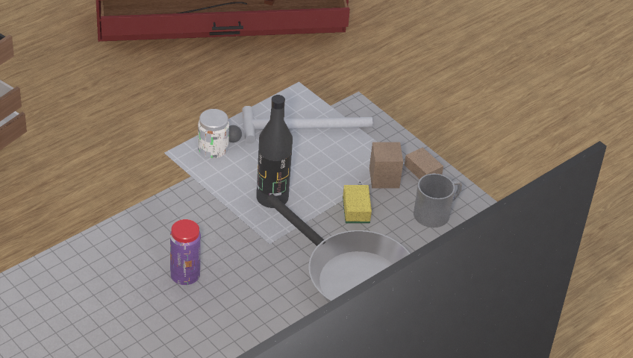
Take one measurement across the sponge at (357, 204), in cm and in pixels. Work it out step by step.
True span ≈ 6.2 cm
Edges: (343, 204), (370, 204)
Apparent span = 370 − 343 = 27 px
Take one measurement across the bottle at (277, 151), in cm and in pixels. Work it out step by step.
True span ≈ 7.4 cm
Edges: (258, 150), (291, 152)
Apparent span = √((291 − 258)² + (152 − 150)²) = 33 px
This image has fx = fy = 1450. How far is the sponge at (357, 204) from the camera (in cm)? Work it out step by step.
Distance = focal length × true span / apparent span = 1450 × 6.2 / 27 = 333.0 cm
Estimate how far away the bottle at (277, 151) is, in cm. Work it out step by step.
Distance = focal length × true span / apparent span = 1450 × 7.4 / 33 = 325.2 cm
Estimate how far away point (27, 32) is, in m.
5.03
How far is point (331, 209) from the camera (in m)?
3.37
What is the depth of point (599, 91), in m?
5.00
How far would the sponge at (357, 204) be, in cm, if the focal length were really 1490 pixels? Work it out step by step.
Distance = focal length × true span / apparent span = 1490 × 6.2 / 27 = 342.1 cm
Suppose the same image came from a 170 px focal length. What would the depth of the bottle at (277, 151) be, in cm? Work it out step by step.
Distance = focal length × true span / apparent span = 170 × 7.4 / 33 = 38.1 cm
